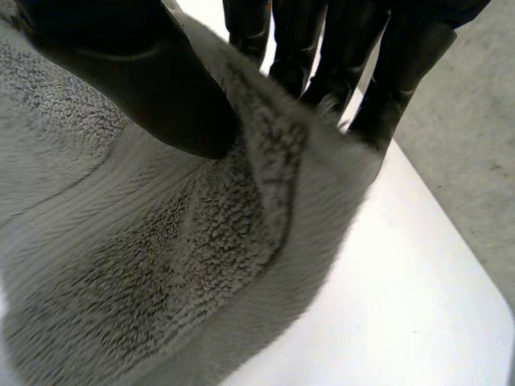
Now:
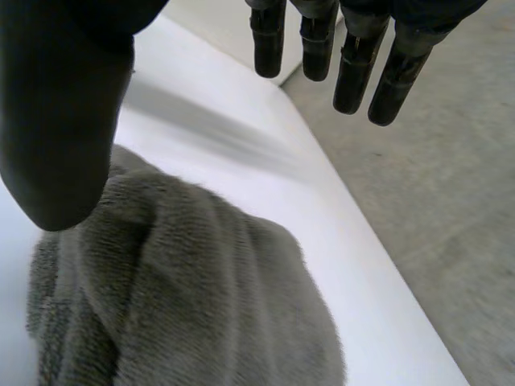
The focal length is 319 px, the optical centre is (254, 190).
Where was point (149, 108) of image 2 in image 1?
out of view
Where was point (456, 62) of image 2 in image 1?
out of view
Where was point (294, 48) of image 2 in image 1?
out of view
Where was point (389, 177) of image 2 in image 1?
out of view
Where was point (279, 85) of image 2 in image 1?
out of view
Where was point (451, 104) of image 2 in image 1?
out of view
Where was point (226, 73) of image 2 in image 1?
out of view
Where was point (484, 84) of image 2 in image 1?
out of view
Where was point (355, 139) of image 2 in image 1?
out of view
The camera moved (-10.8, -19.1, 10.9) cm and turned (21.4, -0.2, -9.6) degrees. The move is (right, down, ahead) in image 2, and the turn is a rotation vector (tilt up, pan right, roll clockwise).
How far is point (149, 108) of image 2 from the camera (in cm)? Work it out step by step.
Match in image 1: out of view, so can't triangulate
Estimated depth ≈ 37.3 cm
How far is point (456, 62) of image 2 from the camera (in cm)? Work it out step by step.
Match in image 1: out of view, so can't triangulate
Estimated depth ≈ 60.7 cm
